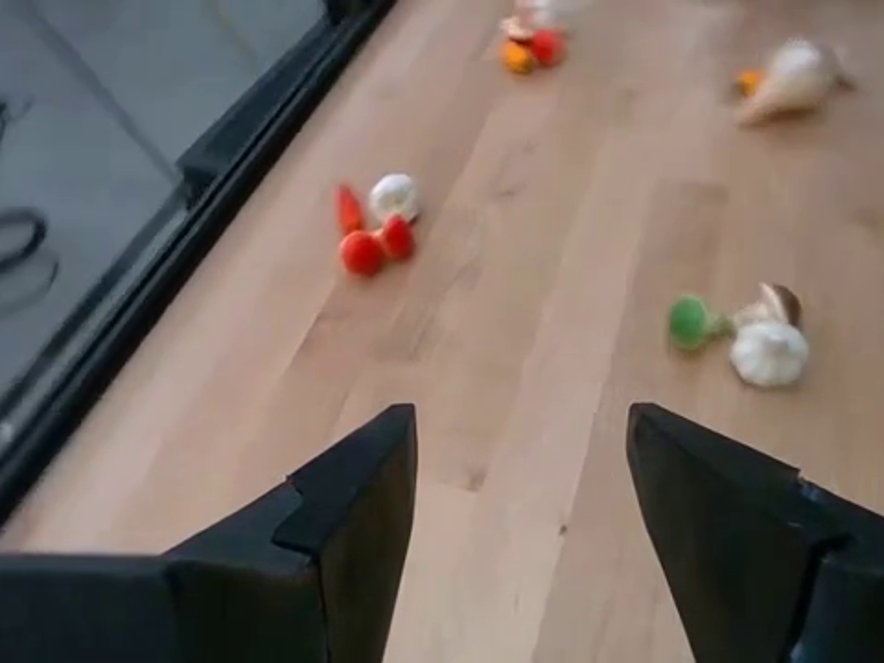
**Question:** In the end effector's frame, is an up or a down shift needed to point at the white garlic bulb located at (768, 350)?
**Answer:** Down.

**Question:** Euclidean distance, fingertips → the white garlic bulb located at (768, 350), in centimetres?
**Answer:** 24.2cm.

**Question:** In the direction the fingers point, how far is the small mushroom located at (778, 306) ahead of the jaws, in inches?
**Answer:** 8.2in.

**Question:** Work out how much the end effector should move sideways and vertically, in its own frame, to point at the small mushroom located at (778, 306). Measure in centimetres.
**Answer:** Right 15.5cm, down 3.8cm.

